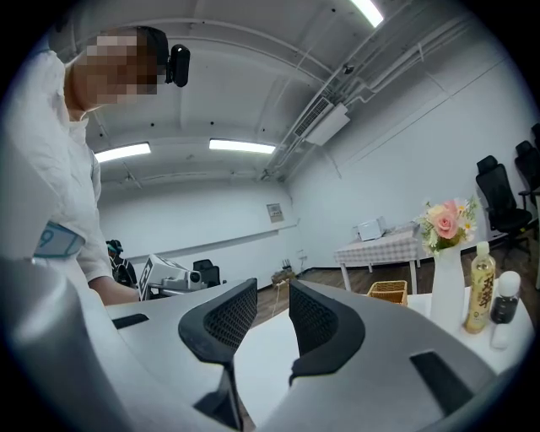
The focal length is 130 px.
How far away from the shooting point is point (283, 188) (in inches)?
147.44

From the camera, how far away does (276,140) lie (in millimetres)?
2621

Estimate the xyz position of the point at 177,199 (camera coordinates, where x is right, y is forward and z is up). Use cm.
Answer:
(-200.1, 241.0, 38.1)

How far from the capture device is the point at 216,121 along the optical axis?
181.9 centimetres

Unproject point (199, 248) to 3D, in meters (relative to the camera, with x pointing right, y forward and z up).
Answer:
(-1.447, 2.400, -0.648)

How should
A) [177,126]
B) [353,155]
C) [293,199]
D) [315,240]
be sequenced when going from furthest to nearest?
[293,199] > [315,240] > [353,155] > [177,126]

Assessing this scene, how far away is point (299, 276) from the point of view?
3.083 metres

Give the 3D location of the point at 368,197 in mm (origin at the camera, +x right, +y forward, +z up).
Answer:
(1752, 1933, 358)

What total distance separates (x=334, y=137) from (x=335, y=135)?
1.56 inches

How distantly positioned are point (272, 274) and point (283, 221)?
139.8 centimetres

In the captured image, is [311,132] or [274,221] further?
[274,221]

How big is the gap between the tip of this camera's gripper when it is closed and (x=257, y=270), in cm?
292.2

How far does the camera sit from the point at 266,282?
2765 mm

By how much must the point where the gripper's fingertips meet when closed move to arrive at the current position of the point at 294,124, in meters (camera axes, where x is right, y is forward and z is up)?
(0.426, 1.740, 1.607)

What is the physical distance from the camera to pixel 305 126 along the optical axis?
191.8 cm

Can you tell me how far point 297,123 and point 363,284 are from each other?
2927 millimetres

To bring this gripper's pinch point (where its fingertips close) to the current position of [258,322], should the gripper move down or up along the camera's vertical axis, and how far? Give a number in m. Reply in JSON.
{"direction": "down", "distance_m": 1.466}

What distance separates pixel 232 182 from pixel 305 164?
1.907 metres

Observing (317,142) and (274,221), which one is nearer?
(317,142)

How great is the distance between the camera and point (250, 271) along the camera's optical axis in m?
2.694

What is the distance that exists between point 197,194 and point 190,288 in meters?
2.962

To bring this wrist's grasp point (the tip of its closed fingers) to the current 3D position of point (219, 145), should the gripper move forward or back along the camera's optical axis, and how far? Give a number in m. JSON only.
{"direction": "forward", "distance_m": 1.617}

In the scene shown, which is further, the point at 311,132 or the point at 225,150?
the point at 225,150

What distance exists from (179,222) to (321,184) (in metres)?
3.203

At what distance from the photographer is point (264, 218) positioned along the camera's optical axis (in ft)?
10.503

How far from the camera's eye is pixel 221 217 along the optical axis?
2.745 metres

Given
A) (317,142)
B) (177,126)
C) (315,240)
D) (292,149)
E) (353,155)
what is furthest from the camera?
(315,240)
